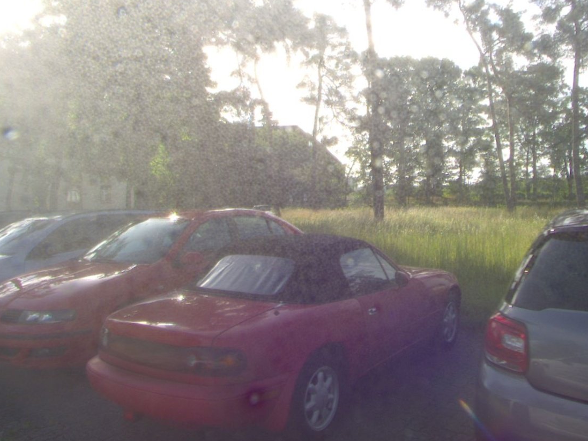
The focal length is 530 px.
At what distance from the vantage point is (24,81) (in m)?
14.4

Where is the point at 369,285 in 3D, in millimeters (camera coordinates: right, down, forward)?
(677, 564, 4684)

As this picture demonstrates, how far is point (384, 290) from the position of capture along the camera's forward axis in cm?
444

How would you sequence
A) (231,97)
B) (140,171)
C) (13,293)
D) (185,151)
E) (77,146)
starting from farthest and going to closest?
(77,146) → (140,171) → (185,151) → (231,97) → (13,293)

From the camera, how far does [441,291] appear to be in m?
4.86

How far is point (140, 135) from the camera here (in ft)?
43.6

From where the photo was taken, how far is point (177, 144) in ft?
46.9

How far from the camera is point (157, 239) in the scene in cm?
705

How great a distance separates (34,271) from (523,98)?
54.0 m

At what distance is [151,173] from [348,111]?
29.8 meters

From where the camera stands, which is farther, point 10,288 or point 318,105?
point 318,105

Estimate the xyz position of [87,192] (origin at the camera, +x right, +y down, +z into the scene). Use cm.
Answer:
(-2520, -333, 6665)

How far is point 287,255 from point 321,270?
12.9 inches

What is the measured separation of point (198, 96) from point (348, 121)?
135 feet

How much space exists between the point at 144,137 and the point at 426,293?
10.4m

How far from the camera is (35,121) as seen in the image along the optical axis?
42.7 ft

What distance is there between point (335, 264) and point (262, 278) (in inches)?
22.6

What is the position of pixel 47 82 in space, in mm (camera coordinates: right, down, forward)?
(-5591, -3027, 12390)

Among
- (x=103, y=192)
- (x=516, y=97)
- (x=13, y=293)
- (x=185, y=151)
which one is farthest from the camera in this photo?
(x=103, y=192)

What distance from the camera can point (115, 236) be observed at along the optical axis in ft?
21.1

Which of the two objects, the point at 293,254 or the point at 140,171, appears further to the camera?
the point at 140,171

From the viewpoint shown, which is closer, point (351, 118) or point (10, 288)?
point (10, 288)

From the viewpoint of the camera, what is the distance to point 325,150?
58191mm
